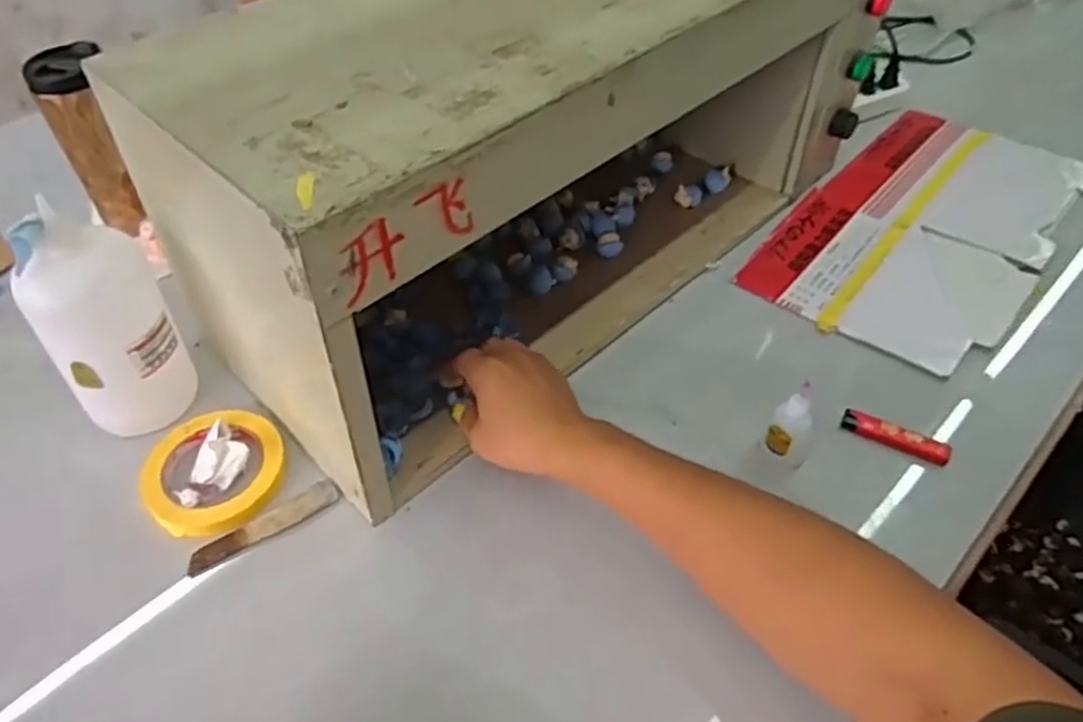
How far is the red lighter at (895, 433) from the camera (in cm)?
60.2
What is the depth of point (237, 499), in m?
0.598
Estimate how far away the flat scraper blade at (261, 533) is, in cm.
57.4
